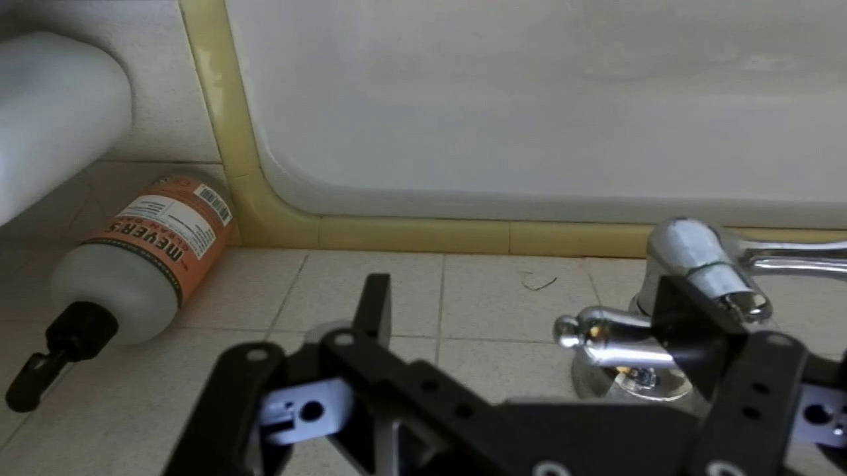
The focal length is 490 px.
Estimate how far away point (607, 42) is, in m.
0.33
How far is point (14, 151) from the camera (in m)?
0.24
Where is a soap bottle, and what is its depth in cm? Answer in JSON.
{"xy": [128, 276], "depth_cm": 27.1}
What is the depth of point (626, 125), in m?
0.35
